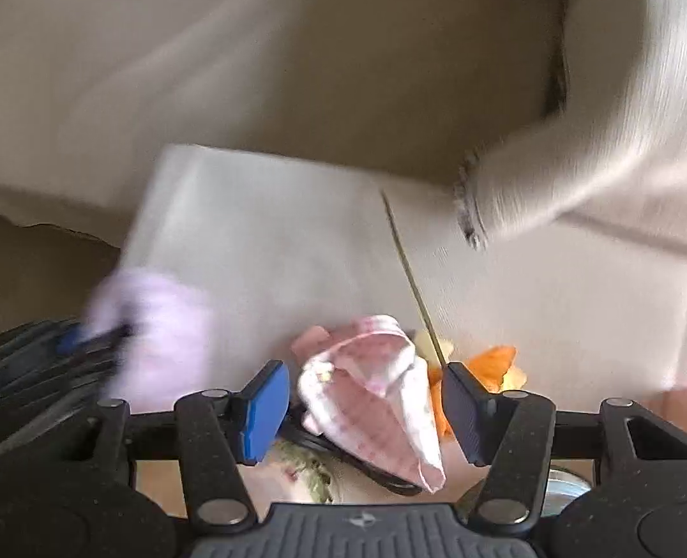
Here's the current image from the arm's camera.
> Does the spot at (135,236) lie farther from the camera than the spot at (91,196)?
No.
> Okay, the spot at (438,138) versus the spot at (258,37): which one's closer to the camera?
spot at (438,138)
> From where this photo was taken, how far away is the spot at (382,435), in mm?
206
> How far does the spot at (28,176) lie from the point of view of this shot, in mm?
481
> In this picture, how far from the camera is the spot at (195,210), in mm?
295
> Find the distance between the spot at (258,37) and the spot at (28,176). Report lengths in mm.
331
